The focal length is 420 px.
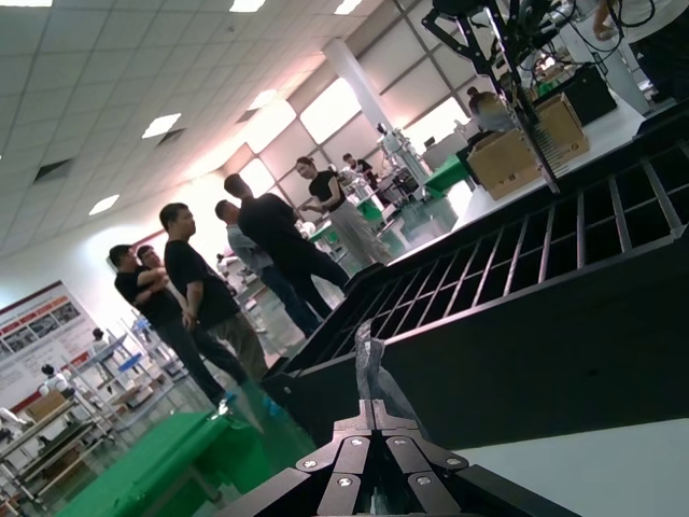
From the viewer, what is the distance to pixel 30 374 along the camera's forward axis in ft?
19.840

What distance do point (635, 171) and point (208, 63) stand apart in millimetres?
5849

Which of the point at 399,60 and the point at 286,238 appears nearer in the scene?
the point at 286,238

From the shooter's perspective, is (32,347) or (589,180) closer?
(589,180)

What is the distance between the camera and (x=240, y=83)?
6.490 meters

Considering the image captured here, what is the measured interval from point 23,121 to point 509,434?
17.543 feet

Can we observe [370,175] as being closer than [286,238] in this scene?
No

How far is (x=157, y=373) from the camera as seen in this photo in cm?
663.3

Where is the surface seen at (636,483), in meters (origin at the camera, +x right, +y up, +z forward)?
(0.228, -0.175, 0.323)

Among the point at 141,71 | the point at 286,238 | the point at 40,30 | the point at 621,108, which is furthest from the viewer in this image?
the point at 141,71

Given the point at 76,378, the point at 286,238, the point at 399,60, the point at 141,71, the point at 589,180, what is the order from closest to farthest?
the point at 589,180, the point at 286,238, the point at 141,71, the point at 76,378, the point at 399,60

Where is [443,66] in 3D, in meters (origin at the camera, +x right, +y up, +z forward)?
(1.593, 3.024, 6.673)

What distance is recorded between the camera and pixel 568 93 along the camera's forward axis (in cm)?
140.1

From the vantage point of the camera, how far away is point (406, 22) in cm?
667.5

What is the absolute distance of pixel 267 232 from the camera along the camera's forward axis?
118.78 inches

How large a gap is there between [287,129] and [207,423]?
286.43 inches

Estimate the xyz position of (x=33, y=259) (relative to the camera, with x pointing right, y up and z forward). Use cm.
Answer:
(-486.6, -3.7, 658.4)

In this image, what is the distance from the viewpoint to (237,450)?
1.173m

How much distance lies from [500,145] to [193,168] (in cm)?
755.8

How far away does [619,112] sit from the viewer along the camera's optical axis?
1306 millimetres

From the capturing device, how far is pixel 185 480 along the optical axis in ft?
4.337

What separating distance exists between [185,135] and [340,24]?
3.081 metres

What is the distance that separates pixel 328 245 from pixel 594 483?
6.445 metres
